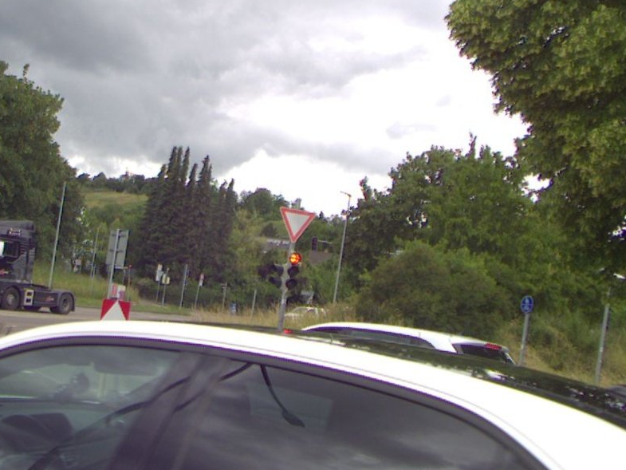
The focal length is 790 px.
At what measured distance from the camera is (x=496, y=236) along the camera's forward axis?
35.3 m

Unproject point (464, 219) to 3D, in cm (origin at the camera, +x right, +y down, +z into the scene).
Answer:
(609, -54, 3486)

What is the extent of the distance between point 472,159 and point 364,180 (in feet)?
28.8

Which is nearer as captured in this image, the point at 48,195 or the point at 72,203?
the point at 48,195

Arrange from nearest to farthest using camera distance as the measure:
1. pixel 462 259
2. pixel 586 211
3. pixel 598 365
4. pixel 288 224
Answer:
pixel 586 211, pixel 288 224, pixel 598 365, pixel 462 259

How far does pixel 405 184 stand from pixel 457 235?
42.1 feet

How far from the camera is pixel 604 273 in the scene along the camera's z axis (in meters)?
13.0

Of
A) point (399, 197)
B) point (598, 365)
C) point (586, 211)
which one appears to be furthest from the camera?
point (399, 197)

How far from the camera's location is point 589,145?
11.1 m

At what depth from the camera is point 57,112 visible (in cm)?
6058

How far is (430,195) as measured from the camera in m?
45.2

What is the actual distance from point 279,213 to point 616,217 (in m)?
7.63

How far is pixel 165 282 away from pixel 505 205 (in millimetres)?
41537

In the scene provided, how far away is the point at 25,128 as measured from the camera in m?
57.8

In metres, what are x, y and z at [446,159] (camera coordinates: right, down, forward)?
(7.38, -4.10, 47.94)

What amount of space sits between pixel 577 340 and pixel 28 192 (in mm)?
43257

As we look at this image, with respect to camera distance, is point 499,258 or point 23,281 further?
point 499,258

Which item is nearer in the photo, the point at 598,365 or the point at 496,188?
the point at 598,365

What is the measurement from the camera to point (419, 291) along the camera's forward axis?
27560mm

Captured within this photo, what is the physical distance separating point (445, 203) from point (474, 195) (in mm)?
1609

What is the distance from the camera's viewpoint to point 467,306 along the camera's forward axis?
90.2ft

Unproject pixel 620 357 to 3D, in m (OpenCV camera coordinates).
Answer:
(10.56, 4.23, 30.08)

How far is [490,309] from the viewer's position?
28.7 m
